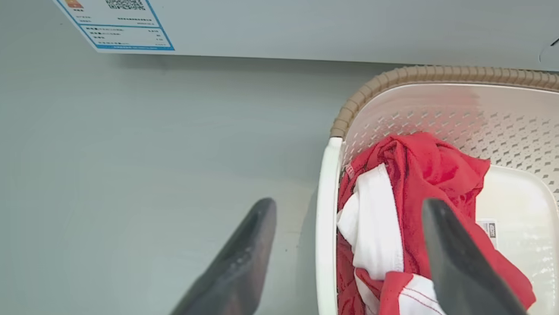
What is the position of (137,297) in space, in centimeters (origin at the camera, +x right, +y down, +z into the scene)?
(-12.4, 12.4, 34.0)

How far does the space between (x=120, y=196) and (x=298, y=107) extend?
192mm

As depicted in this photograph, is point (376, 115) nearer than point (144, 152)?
Yes

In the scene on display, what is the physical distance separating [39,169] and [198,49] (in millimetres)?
183

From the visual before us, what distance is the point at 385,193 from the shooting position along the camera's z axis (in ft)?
0.896

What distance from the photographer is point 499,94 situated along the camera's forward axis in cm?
27.4

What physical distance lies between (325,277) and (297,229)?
0.155 m

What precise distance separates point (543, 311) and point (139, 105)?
18.15 inches

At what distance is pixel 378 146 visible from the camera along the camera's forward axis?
0.996 feet

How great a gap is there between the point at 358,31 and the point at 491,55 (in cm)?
15.1

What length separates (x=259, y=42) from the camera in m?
0.358

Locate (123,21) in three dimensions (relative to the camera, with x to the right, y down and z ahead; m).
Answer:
(-0.124, -0.109, 0.337)

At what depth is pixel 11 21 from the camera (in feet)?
1.384

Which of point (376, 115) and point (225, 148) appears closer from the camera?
point (376, 115)

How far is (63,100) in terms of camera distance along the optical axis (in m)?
0.399

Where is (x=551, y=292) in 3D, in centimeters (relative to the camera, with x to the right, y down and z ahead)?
(28.4, 14.1, 33.3)

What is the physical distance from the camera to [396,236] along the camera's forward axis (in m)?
0.259

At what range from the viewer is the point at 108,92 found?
403 millimetres

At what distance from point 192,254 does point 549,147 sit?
35.5 centimetres

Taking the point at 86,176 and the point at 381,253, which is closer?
the point at 381,253

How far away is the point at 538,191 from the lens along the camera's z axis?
364 mm
